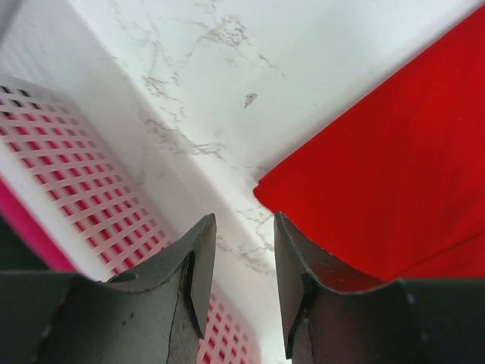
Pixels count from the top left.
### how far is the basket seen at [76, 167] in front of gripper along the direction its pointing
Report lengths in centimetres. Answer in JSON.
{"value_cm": 4.4}

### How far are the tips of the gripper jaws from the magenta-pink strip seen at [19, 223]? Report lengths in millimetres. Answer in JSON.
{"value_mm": 106}

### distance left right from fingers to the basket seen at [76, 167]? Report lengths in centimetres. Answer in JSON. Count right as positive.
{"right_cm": -10.4}

